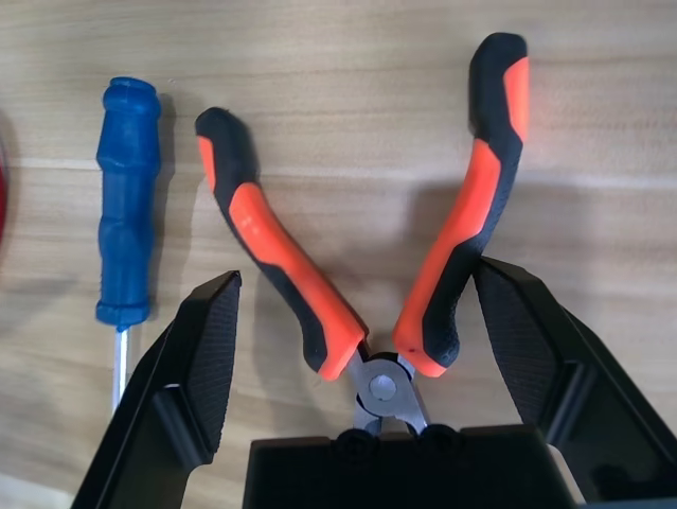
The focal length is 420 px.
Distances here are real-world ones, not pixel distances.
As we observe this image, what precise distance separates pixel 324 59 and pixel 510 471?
0.141 m

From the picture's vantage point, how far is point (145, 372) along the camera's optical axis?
80mm

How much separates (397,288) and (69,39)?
0.180 meters

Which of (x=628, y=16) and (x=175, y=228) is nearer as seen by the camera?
(x=628, y=16)

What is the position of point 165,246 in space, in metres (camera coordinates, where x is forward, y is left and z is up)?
(0.175, 0.073, 0.003)

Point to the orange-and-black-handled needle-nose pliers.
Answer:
(286, 270)

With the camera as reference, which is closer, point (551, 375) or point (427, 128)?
point (551, 375)

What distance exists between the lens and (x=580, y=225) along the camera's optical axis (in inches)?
5.25

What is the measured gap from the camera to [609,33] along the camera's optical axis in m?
0.128

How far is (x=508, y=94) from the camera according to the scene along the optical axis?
0.395ft

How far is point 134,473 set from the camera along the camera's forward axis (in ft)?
0.217

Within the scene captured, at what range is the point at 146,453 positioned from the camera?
0.071 meters

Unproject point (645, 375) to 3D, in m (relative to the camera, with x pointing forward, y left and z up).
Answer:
(0.131, -0.097, -0.038)

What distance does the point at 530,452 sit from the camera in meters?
0.062

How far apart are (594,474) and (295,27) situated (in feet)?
0.528

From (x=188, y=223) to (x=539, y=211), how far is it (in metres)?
0.133

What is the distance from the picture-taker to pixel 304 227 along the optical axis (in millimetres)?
159

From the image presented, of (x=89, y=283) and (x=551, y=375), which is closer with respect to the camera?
(x=551, y=375)
